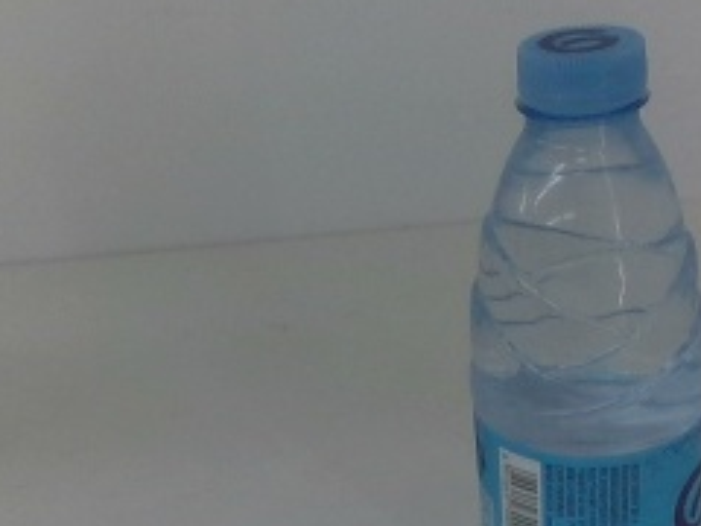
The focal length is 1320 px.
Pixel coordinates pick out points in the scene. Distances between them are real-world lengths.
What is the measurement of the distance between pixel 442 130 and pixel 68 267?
0.193 metres

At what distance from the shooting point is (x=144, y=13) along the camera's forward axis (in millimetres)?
612

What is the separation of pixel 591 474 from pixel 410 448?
0.131 metres

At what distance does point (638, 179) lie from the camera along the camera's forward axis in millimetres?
333

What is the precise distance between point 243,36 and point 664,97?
0.199 metres

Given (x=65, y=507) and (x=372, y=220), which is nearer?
(x=65, y=507)

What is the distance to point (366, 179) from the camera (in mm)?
648

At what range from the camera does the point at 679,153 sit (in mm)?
640

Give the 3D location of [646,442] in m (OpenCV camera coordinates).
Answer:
(0.079, 0.048, 0.349)

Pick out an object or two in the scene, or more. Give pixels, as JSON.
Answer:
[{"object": "water bottle", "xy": [594, 346]}]

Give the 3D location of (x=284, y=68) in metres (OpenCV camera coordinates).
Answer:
(-0.031, -0.091, 0.623)

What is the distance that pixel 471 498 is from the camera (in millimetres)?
442

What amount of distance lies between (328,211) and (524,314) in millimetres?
317

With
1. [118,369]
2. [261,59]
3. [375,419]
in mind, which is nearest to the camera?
[375,419]

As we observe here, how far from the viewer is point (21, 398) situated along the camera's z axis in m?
0.529

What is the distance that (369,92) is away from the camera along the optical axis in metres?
0.628

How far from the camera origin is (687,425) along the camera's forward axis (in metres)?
0.354

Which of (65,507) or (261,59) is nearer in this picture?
(65,507)
